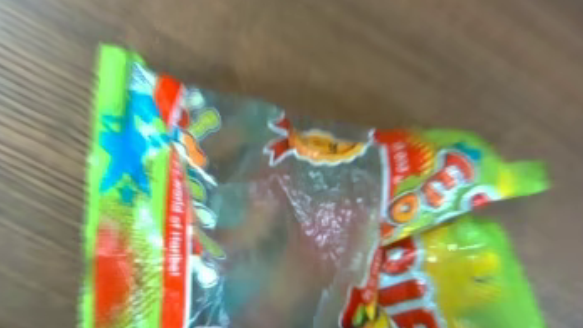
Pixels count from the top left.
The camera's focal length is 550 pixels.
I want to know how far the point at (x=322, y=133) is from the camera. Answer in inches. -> 7.1 inches.
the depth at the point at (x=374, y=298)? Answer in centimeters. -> 19.2 centimeters.
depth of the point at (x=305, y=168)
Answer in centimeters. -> 17.4 centimeters.
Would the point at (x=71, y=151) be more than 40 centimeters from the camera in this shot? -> No.
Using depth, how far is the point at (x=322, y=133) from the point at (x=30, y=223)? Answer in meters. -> 0.109 meters.
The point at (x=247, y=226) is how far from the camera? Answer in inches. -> 6.9 inches.
